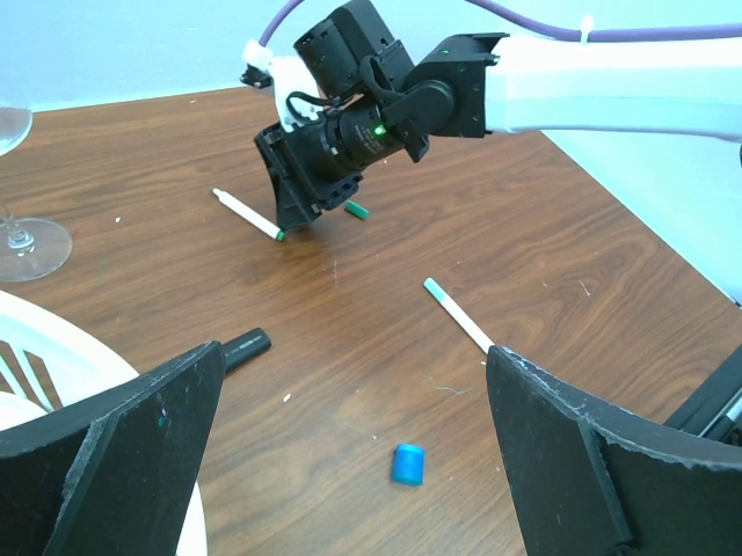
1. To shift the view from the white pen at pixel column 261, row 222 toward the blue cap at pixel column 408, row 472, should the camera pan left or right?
right
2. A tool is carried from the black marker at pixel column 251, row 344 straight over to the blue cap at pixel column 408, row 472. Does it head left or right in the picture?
right
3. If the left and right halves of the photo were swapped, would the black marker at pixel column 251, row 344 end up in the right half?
yes
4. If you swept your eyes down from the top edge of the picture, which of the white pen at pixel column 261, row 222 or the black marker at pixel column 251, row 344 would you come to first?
the white pen
